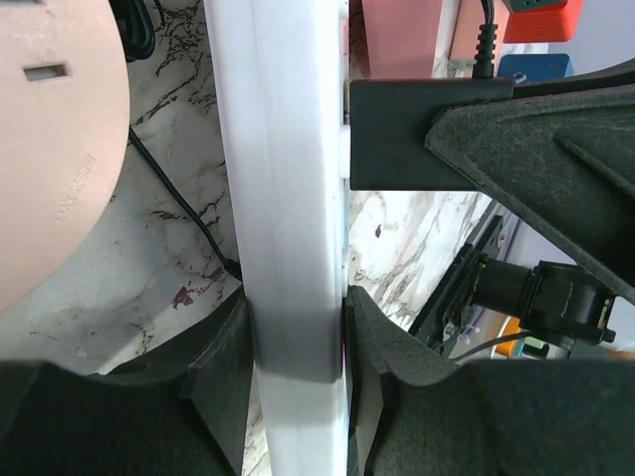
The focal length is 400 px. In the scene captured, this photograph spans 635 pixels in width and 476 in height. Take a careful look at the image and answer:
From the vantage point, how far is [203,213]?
15.2 centimetres

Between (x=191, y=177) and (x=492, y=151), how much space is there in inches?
4.00

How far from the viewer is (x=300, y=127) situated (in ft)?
0.313

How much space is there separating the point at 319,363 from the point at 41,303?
8.5 cm

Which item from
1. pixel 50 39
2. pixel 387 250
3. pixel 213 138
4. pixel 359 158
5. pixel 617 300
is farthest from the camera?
pixel 617 300

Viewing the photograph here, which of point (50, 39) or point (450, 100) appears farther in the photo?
point (450, 100)

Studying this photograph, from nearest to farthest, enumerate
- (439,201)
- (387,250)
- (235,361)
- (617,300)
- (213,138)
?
(235,361) < (213,138) < (387,250) < (439,201) < (617,300)

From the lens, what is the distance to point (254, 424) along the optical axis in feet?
0.700

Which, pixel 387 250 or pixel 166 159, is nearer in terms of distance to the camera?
pixel 166 159

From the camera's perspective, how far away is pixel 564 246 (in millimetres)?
116

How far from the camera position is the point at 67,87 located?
0.267 ft

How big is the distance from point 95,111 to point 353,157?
7.1 cm

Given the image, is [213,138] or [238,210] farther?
[213,138]

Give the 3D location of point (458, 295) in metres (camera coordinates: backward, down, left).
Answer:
(-0.451, 0.067, -0.163)

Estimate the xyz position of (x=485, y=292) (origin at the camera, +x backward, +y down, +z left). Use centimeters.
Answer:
(-46.8, 6.6, -20.2)

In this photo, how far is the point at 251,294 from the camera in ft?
0.390

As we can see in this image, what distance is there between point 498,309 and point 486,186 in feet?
1.322

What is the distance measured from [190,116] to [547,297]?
0.419 meters

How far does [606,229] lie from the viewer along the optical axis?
115 millimetres

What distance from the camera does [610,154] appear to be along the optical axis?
0.109 m

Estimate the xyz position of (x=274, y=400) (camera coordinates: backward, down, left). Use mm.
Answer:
(-139, 58, 15)

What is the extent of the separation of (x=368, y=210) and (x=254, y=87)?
16.9 centimetres

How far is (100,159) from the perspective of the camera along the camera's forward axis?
9.0cm
